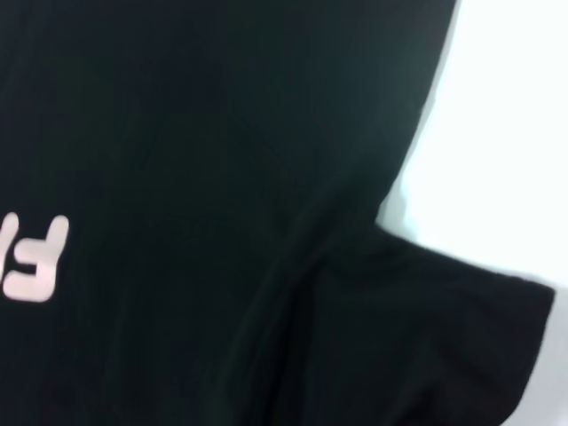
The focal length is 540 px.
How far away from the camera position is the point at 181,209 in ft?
0.936

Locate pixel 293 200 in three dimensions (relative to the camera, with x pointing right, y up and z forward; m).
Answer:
(0.002, 0.007, 0.266)

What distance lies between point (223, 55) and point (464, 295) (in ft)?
0.611

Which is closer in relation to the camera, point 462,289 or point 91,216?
point 462,289

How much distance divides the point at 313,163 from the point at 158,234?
3.57 inches

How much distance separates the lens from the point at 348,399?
0.754 ft

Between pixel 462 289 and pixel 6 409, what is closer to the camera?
pixel 462 289

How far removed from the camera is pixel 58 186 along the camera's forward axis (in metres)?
0.317

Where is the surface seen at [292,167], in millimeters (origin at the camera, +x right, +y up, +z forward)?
(2, 24, 272)

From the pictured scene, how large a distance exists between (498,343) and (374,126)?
115 millimetres

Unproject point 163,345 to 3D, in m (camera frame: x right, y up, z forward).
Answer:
(-0.061, -0.064, 0.263)

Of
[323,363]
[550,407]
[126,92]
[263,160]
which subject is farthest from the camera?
[126,92]

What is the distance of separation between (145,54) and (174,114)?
50mm

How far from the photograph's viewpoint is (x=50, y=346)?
0.285 m

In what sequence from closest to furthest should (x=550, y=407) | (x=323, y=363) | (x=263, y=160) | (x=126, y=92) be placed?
(x=550, y=407)
(x=323, y=363)
(x=263, y=160)
(x=126, y=92)

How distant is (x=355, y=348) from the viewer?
0.235 meters

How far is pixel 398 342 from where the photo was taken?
23.1 cm

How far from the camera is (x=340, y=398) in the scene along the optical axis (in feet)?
0.758

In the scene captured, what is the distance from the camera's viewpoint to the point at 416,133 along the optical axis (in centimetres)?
25.9

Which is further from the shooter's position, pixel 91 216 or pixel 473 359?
pixel 91 216

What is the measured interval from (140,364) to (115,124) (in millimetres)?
140

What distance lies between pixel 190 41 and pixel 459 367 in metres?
0.231

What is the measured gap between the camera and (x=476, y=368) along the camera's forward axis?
0.218 meters
